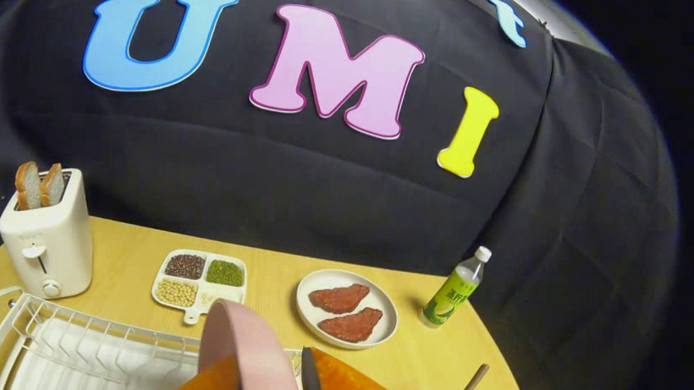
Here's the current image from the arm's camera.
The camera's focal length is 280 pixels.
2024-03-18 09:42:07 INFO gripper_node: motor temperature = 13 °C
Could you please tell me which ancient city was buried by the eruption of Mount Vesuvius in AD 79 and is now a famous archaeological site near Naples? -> Pompeii
I'm wondering how far the spot located at (471, 385) is from the white toaster located at (48, 240). -> Straight line: 58.5 centimeters.
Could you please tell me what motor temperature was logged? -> The logged motor temperature was 13 °C.
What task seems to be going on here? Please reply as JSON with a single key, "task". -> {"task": "handling a pink object above a dish rack"}
I'm trying to figure out if the point at (412, 144) or the white toaster located at (48, 240) is closer to the camera. Which? -> Going with the white toaster located at (48, 240).
From the green-labelled bottle located at (454, 288), how far is the point at (294, 312)? -> Close to 30.0 centimeters.
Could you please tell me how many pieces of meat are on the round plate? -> Two pieces
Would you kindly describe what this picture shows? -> A wooden table in front of a black curtain with large colourful letters holds a toaster with bread, a divided dish of beans or grains, a plate of meat, a bottle and a white dish rack, with a pink object in the foreground.
